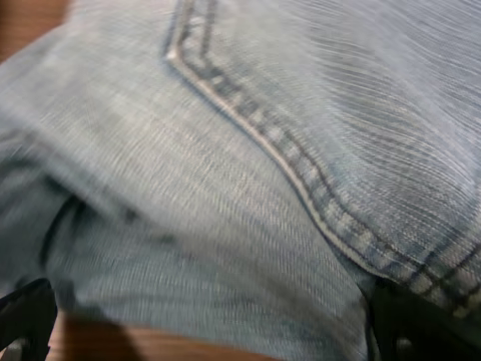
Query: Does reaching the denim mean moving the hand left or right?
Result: The denim is positioned to the gripper's right.
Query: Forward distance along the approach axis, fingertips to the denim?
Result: Looking down the gripper's axis, the fingertips are behind the denim by 0.035m.
